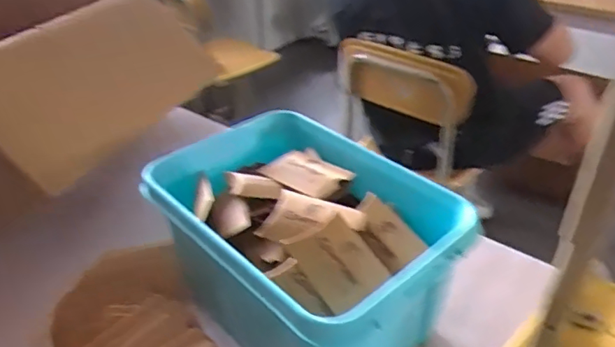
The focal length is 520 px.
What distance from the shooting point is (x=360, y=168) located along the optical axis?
1.797ft

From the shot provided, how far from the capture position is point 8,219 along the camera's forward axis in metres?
0.671

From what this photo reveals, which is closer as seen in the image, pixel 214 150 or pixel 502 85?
pixel 214 150

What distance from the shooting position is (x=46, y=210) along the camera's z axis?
66.3cm

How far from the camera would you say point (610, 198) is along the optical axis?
14.01 inches

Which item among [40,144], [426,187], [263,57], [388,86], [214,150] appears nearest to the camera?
[426,187]

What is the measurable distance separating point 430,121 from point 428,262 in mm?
936

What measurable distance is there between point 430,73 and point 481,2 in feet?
0.607

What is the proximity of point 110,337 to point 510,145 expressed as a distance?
54.62 inches

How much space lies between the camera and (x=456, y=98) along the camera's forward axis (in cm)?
119.6

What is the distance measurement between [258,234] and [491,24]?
2.943ft

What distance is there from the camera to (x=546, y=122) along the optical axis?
1.513m

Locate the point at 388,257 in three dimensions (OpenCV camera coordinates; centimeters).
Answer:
(7.0, 7.1, 44.8)

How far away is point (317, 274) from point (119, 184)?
14.56 inches

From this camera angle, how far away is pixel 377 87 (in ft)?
4.398

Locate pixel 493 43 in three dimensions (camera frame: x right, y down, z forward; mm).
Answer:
(431, -301, 1217)

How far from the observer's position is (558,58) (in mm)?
1337

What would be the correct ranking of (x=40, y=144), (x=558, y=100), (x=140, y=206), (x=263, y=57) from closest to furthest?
(x=140, y=206)
(x=40, y=144)
(x=558, y=100)
(x=263, y=57)

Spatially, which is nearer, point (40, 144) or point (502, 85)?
point (40, 144)

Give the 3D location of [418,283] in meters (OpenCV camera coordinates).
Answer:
(0.083, 0.082, 0.389)

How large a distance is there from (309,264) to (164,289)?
0.610ft

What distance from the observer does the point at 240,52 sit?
2139mm

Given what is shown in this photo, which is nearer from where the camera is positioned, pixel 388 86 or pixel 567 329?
pixel 567 329
